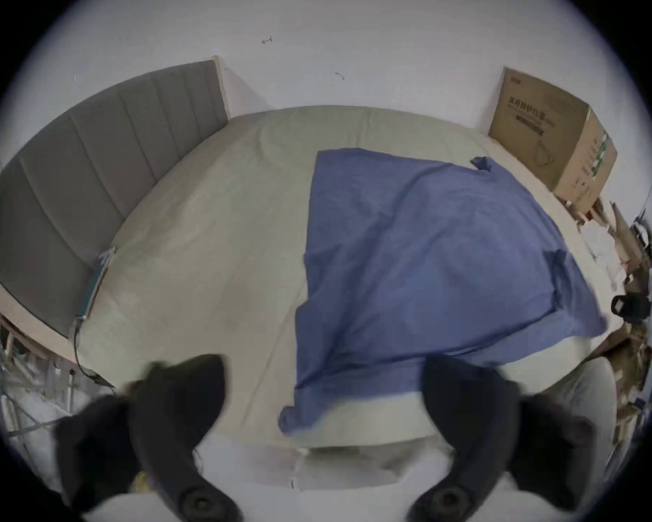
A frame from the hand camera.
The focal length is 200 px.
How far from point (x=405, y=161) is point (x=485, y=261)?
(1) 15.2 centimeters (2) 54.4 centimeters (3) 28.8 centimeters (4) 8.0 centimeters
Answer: 3
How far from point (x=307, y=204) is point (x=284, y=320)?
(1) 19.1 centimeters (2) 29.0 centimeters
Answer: 1
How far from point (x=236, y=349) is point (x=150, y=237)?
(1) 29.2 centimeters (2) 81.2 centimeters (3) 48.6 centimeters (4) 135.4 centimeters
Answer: 1
